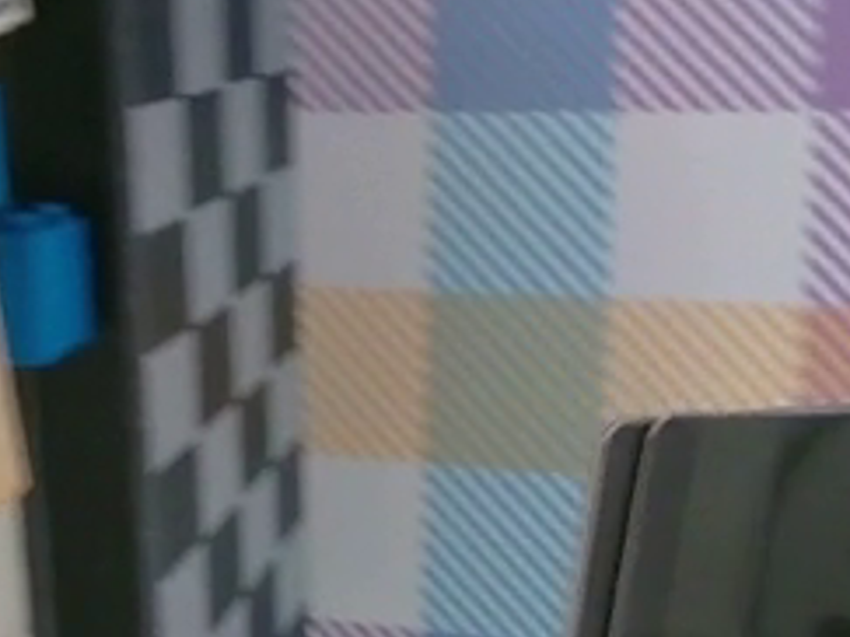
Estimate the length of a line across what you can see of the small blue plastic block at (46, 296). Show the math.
Actual size ≈ 4.7 cm
Opposite edges: (35, 204), (55, 363)
Size in the image = √((55 - 35)² + (363 - 204)²) = 160 px
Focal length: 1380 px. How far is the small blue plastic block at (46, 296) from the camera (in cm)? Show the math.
Distance = focal length · actual size / size in the image = 1380 · 4.7 / 160 = 40.5 cm
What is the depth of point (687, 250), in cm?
64.7
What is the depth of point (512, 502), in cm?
69.0
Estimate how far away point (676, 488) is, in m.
0.126
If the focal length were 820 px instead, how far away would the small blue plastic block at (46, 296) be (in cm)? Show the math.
Distance = focal length · actual size / size in the image = 820 · 4.7 / 160 = 24.1 cm
